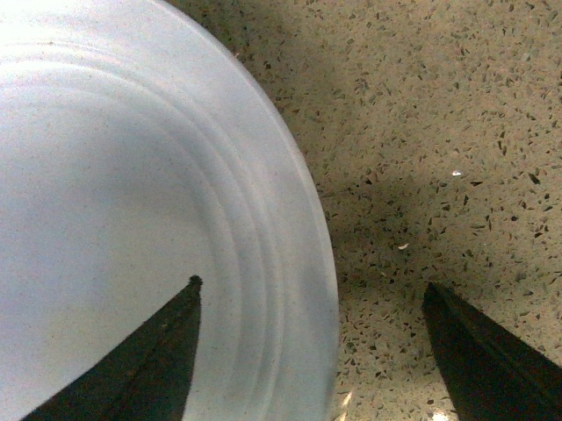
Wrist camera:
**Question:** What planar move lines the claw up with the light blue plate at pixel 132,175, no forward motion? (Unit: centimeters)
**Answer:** Approximately 5.9 cm to the left and 2.2 cm up.

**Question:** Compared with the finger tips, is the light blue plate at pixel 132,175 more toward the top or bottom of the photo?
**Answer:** The light blue plate at pixel 132,175 is closer to the top edge than the finger tips.

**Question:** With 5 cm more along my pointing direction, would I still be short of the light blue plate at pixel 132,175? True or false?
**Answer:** false

